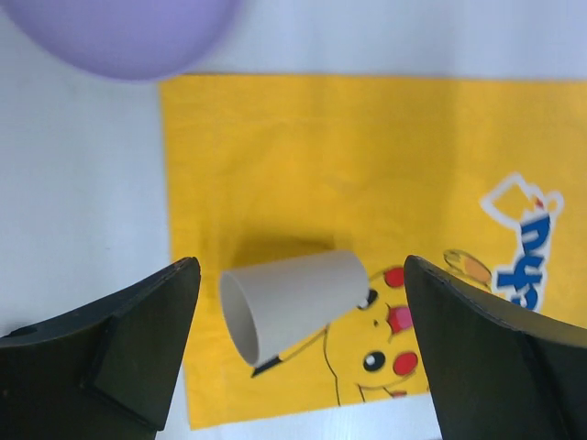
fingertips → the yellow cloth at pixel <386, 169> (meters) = 0.27
